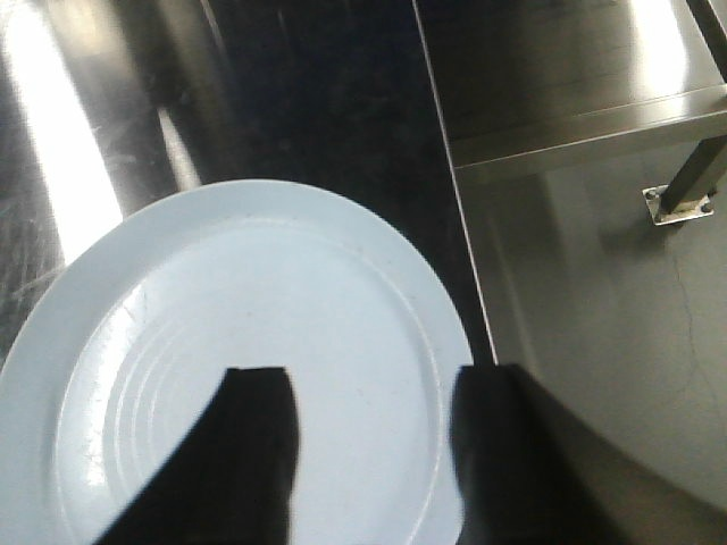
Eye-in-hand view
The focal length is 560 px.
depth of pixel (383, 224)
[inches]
9.0 in
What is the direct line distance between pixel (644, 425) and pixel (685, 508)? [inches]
37.6 in
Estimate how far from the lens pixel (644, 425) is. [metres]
0.898 m
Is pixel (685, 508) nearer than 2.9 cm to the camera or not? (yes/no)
no
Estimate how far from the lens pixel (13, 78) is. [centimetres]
32.6 cm
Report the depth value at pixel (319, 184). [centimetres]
26.2 cm
